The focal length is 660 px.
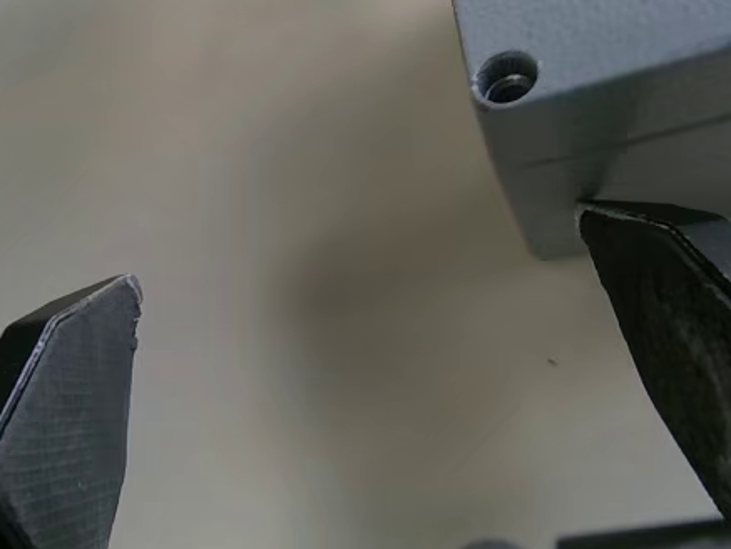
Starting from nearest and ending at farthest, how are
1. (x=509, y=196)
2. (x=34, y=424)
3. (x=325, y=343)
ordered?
1. (x=34, y=424)
2. (x=509, y=196)
3. (x=325, y=343)

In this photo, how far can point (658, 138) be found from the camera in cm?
8.4

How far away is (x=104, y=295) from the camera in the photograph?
0.288 feet

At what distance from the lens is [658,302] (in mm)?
85

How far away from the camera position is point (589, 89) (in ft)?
0.24

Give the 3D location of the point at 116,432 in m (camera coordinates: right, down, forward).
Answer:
(-0.033, 0.021, 0.086)

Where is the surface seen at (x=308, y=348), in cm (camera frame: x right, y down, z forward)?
(-1.1, 1.4, 12.6)

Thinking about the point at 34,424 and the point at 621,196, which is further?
the point at 621,196

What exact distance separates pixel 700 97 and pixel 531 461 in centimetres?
5.8

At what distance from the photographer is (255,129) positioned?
150 mm

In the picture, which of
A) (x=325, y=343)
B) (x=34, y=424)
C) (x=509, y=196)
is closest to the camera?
(x=34, y=424)

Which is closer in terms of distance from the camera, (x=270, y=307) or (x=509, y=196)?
(x=509, y=196)

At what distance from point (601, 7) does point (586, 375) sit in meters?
0.06

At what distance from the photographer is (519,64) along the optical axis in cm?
7.9

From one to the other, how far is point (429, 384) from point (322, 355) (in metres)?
0.02

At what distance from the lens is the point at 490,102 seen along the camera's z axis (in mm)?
78

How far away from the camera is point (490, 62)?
0.08 metres

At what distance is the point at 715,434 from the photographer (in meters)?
0.08

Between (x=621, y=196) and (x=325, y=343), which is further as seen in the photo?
(x=325, y=343)

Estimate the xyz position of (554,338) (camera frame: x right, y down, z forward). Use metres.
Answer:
(0.031, 0.010, 0.111)

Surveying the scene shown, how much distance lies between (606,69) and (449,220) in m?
0.06

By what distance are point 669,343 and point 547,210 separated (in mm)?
27
